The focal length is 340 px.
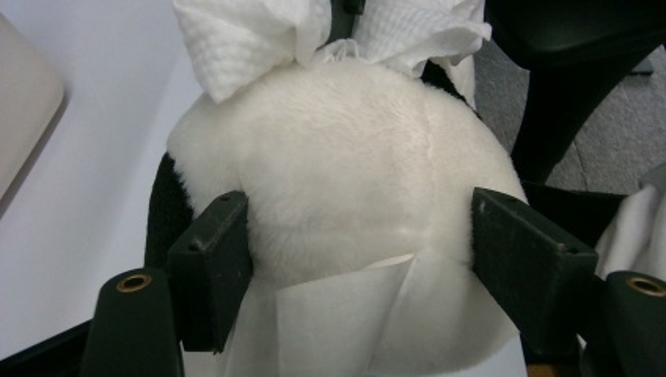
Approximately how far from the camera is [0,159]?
23.3 centimetres

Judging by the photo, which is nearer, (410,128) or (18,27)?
(410,128)

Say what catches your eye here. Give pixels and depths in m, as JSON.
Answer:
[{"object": "white wipe", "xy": [252, 40], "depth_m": 0.105}]

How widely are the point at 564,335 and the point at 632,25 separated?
27.9 centimetres

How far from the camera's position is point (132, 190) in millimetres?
243

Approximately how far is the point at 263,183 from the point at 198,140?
0.027 metres

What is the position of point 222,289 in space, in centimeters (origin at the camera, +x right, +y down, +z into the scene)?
(-2.4, 2.2, 7.3)

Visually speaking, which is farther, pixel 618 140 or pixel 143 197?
pixel 618 140

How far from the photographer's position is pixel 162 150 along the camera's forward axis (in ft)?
0.843

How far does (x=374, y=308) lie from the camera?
0.274ft

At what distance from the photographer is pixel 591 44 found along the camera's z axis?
24.1 cm

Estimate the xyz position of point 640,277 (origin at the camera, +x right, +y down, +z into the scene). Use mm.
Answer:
(59, 17, 65)

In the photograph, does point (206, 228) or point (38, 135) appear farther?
point (38, 135)

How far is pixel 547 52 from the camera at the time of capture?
0.243 metres

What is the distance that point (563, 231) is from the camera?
0.234 ft

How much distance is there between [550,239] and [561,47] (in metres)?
0.237

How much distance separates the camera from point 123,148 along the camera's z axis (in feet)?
0.851

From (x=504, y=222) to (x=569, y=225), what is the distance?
33.8 cm
